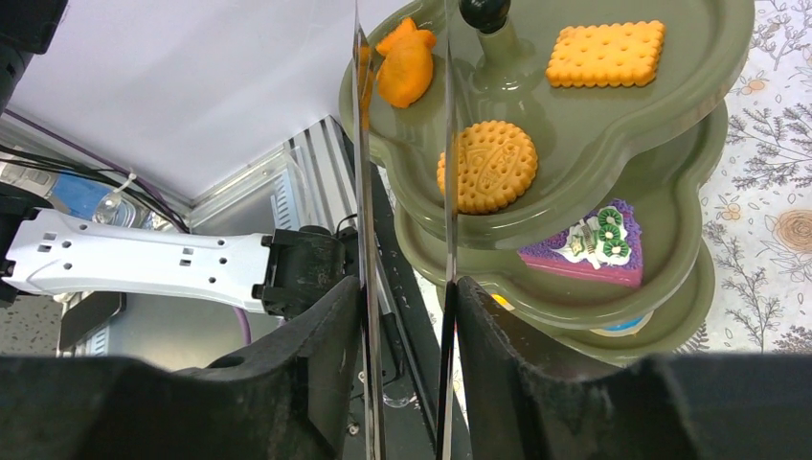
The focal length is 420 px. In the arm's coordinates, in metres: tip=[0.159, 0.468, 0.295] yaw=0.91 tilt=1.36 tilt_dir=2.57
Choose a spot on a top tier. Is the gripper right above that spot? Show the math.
Top tier: pixel (689, 96)
Spot straight below the gripper: (532, 380)
Error right in the image ≈ 0.112 m
Error up in the image ≈ 0.073 m
Image right, in the arm's axes = (cos(yaw), sin(yaw)) = (cos(0.91), sin(0.91)) = (0.614, 0.790)
Image up, in the arm's axes = (-sin(yaw), cos(yaw)) = (-0.790, 0.614)
Move = error right × image right + error up × image up = 0.112 × (0.614, 0.790) + 0.073 × (-0.790, 0.614) = (0.011, 0.133) m
New position = tip + move = (0.159, 0.468) + (0.011, 0.133) = (0.170, 0.601) m
Distance to move = √(0.011² + 0.133²) = 0.133 m
Lined up (within 0.02 m)? 0.133 ≥ 0.02, so no
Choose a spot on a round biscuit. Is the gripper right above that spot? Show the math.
Round biscuit: pixel (488, 165)
Spot straight below the gripper: (532, 380)
Error right in the image ≈ 0.028 m (as if seen from straight overhead; perspective puts the point's pixel left of the landing spot)
Error up in the image ≈ 0.063 m
Image right, in the arm's axes = (cos(yaw), sin(yaw)) = (cos(0.91), sin(0.91)) = (0.614, 0.790)
Image up, in the arm's axes = (-sin(yaw), cos(yaw)) = (-0.790, 0.614)
Move = error right × image right + error up × image up = 0.028 × (0.614, 0.790) + 0.063 × (-0.790, 0.614) = (-0.033, 0.061) m
New position = tip + move = (0.159, 0.468) + (-0.033, 0.061) = (0.126, 0.529) m
Distance to move = √((-0.033)² + 0.061²) = 0.069 m
Lined up (within 0.02 m)? 0.069 ≥ 0.02, so no
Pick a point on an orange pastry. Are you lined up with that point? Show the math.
Orange pastry: pixel (406, 66)
Spot straight below the gripper: (532, 380)
Error right in the image ≈ -0.010 m
Error up in the image ≈ 0.137 m
Image right, in the arm's axes = (cos(yaw), sin(yaw)) = (cos(0.91), sin(0.91)) = (0.614, 0.790)
Image up, in the arm's axes = (-sin(yaw), cos(yaw)) = (-0.790, 0.614)
Move = error right × image right + error up × image up = -0.010 × (0.614, 0.790) + 0.137 × (-0.790, 0.614) = (-0.114, 0.076) m
New position = tip + move = (0.159, 0.468) + (-0.114, 0.076) = (0.045, 0.544) m
Distance to move = √((-0.114)² + 0.076²) = 0.137 m
Lined up (within 0.02 m)? 0.137 ≥ 0.02, so no
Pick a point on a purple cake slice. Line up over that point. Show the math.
Purple cake slice: pixel (590, 254)
Spot straight below the gripper: (532, 380)
Error right in the image ≈ 0.066 m
Error up in the image ≈ 0.046 m
Image right, in the arm's axes = (cos(yaw), sin(yaw)) = (cos(0.91), sin(0.91)) = (0.614, 0.790)
Image up, in the arm's axes = (-sin(yaw), cos(yaw)) = (-0.790, 0.614)
Move = error right × image right + error up × image up = 0.066 × (0.614, 0.790) + 0.046 × (-0.790, 0.614) = (0.004, 0.080) m
New position = tip + move = (0.159, 0.468) + (0.004, 0.080) = (0.163, 0.548) m
Distance to move = √(0.004² + 0.080²) = 0.080 m
Lined up to begin with (within 0.02 m)? 0.080 ≥ 0.02, so no
